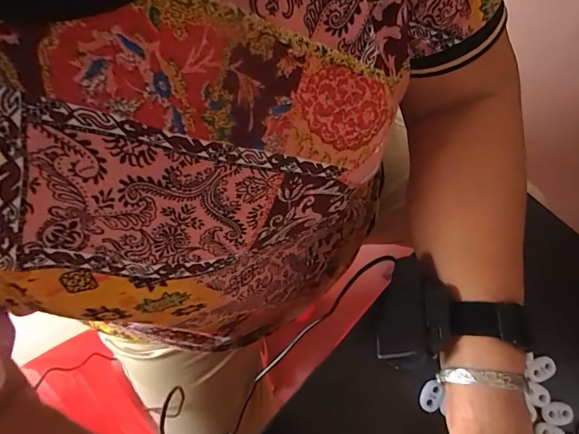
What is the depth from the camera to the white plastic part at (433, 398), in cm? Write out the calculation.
Edge pixels: (431, 379), (431, 413)
Real size across the line of sight ≈ 2.6 cm
Size in pixels = 413 - 379 = 34 px
Focal length ≈ 420 px
Depth = focal length · real size / size in pixels = 420 · 2.6 / 34 = 32.1 cm
